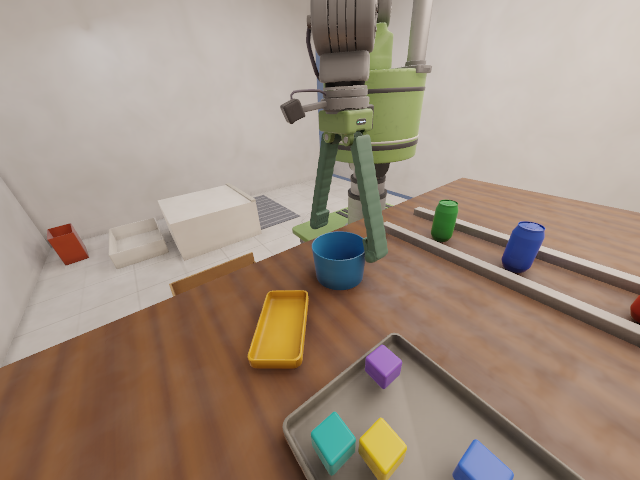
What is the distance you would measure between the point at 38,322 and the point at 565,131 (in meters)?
3.55

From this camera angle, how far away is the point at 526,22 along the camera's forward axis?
1661 millimetres

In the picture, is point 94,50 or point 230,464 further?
point 94,50

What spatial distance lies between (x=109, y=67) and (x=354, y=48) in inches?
105.86

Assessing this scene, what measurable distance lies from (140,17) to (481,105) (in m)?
2.87

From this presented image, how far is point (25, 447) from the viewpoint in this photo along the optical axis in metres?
0.26

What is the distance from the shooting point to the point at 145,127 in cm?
227.0

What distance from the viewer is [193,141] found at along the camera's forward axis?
254.1 centimetres

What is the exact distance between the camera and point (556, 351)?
0.32m

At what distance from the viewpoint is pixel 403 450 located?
20.3cm

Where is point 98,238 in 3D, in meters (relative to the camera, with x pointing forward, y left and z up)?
(2.314, 2.086, 0.014)

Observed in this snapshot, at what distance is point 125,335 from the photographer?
37.8cm

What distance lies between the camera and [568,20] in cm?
151.7

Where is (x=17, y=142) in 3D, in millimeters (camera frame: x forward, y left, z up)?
(1857, 2285, 737)

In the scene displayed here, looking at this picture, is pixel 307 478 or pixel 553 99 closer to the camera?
pixel 307 478

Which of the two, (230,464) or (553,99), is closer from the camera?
(230,464)

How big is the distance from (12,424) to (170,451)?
19.8cm

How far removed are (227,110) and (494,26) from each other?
2413mm

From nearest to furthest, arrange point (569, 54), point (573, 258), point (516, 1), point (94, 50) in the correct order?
point (573, 258), point (569, 54), point (516, 1), point (94, 50)

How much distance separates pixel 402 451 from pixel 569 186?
2389mm

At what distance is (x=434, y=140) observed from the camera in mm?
2419

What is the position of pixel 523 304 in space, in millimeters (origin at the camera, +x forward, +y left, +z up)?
(394, -326, -103)

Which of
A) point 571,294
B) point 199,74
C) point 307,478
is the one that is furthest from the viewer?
point 199,74
